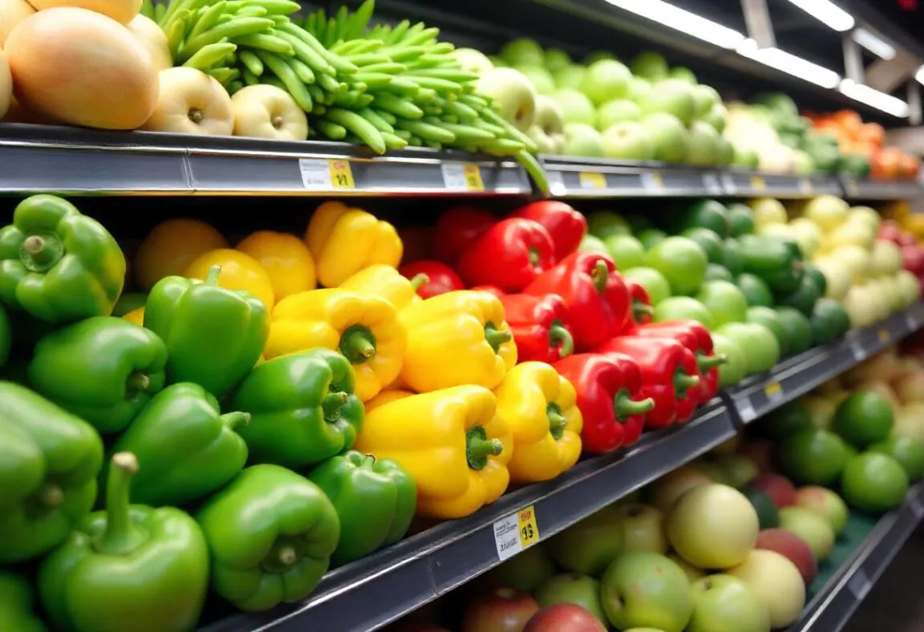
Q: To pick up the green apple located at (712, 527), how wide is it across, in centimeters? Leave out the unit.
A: 7.9
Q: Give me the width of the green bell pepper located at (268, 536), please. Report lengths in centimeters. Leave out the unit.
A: 7.9
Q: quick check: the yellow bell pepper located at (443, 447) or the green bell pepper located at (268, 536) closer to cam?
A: green bell pepper
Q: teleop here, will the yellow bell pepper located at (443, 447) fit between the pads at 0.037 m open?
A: no
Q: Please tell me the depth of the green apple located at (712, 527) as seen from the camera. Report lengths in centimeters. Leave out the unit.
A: 99.2
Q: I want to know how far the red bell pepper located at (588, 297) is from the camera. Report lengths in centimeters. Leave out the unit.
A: 94.9
